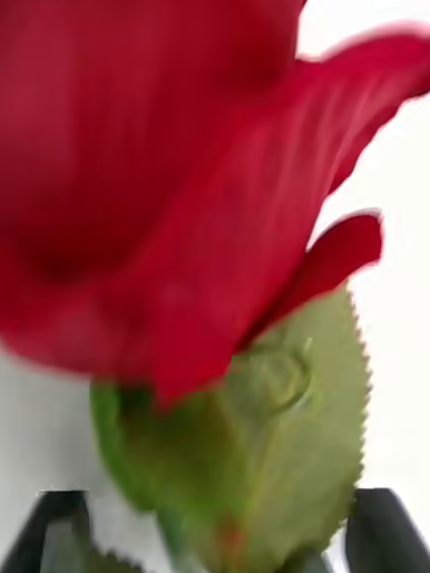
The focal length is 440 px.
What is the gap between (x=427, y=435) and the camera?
0.116 metres

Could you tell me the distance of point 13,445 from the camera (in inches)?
4.26

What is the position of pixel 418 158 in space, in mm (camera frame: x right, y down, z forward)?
(51, -32, 110)

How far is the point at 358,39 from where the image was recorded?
0.341 ft

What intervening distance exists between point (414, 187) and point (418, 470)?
0.074m

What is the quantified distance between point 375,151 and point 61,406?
0.331 ft

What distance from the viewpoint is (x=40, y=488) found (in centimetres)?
10.9

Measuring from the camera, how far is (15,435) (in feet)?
0.355

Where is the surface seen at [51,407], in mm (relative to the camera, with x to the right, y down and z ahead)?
(-41, 30, 108)

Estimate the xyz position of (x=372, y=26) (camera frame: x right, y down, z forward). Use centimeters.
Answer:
(3.9, -6.4, 10.7)

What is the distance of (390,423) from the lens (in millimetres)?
115

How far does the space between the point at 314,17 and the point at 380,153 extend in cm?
3.7

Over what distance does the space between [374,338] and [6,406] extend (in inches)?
3.72

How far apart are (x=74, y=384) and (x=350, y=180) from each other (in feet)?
0.280

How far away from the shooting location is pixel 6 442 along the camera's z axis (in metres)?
0.108

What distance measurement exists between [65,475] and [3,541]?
0.023 meters

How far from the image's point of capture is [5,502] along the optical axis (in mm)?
109

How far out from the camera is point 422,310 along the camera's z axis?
0.114m
